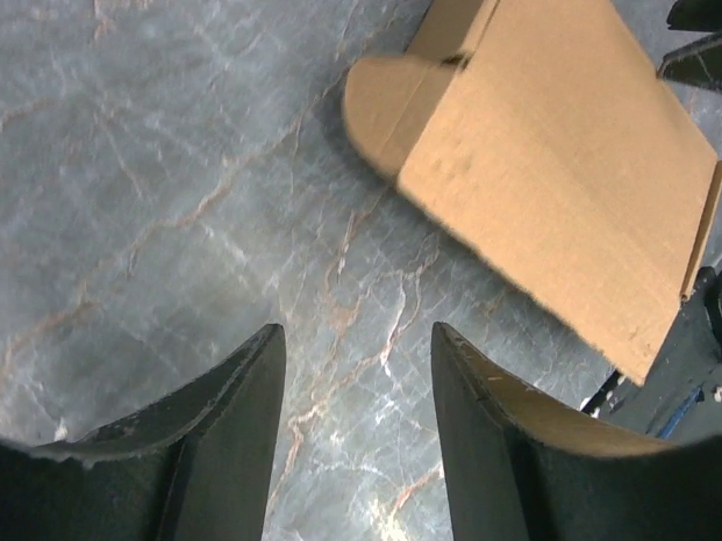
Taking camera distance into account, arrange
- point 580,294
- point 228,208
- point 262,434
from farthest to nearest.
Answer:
point 580,294 > point 228,208 > point 262,434

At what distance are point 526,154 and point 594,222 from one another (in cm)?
5.1

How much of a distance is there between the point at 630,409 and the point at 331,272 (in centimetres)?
23.2

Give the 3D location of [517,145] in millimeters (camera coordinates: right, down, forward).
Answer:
(61, -48, 193)

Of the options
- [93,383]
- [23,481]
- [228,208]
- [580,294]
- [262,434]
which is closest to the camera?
[23,481]

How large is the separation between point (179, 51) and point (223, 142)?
0.034 meters

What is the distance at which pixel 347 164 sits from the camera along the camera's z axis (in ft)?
0.693

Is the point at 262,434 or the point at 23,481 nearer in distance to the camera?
the point at 23,481

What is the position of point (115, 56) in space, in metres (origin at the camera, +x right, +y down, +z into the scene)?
(-0.081, -0.071, 0.166)

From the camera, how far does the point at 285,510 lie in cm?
19.6

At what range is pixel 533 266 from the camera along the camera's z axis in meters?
0.200

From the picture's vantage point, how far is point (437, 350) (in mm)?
127

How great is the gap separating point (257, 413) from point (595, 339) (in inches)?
6.92

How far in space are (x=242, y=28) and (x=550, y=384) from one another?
23.3 cm

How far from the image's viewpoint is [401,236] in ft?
0.740

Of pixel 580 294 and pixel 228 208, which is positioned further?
pixel 580 294

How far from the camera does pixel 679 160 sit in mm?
257

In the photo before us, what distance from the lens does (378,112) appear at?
0.174 m

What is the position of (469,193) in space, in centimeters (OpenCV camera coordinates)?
(3.9, -2.8, 18.1)

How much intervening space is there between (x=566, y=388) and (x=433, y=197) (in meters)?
0.172

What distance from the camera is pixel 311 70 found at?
0.203 m

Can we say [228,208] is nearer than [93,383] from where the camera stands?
No

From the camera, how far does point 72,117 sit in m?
0.159
